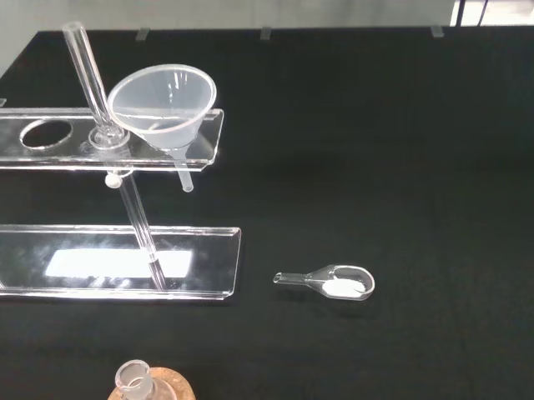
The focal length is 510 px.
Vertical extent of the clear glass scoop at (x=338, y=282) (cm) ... 2
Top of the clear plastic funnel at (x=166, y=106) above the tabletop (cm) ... 22
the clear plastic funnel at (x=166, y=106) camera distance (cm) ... 47
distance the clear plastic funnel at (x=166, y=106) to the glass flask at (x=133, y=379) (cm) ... 24
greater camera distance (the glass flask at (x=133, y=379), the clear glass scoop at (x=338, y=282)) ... clear glass scoop
